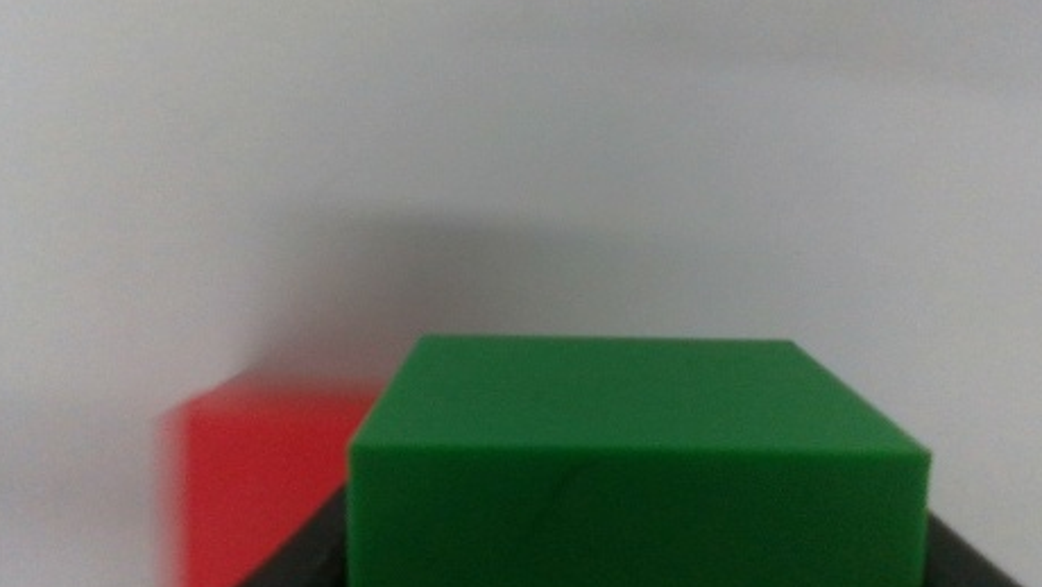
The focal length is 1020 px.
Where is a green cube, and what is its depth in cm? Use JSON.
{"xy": [635, 502], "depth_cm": 9.5}
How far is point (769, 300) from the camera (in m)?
0.255
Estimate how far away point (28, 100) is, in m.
0.238
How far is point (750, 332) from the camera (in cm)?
25.5
